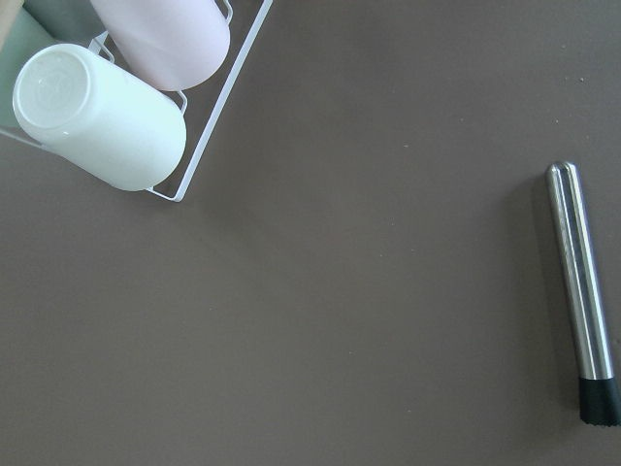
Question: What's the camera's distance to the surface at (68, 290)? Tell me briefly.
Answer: Maybe 40.4 cm.

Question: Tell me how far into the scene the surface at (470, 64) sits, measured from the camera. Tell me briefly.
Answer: Estimated at 38.4 cm.

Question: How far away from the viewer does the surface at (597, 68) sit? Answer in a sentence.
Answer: Its depth is about 37.6 cm.

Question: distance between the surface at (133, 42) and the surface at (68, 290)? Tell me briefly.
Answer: Roughly 23.9 cm.

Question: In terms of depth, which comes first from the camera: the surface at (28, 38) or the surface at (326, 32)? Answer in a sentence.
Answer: The surface at (28, 38) is nearer the lens.

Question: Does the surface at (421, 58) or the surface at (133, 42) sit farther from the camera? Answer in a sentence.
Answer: The surface at (421, 58) is the more distant one.

